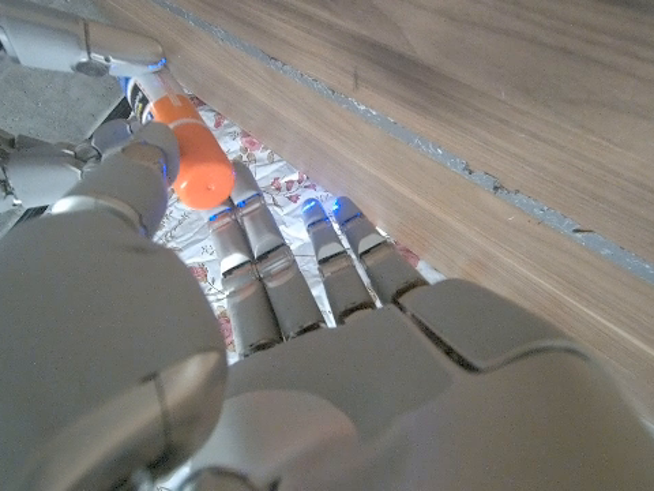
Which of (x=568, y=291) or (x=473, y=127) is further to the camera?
(x=568, y=291)

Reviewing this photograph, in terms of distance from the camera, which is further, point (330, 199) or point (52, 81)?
point (52, 81)

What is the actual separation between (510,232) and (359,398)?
0.28 m

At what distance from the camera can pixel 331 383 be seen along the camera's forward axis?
0.197 feet

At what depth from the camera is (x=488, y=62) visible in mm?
173

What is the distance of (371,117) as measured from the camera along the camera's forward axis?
285mm

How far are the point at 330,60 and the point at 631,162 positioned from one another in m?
0.20

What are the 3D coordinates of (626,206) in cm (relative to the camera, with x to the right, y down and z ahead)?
(16.8, -2.0, 18.9)

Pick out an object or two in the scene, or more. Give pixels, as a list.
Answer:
- cap (199, 161)

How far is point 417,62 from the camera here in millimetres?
203

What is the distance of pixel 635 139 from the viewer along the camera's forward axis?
15.7 cm

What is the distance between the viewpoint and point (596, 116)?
0.16 m

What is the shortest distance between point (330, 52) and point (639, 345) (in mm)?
349

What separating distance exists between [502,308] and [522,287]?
0.33m

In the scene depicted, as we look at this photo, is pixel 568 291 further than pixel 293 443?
Yes

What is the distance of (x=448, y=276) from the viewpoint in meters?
0.48

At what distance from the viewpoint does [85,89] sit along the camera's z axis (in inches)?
26.93

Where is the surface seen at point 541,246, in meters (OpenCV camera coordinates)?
(0.175, 0.001, 0.268)
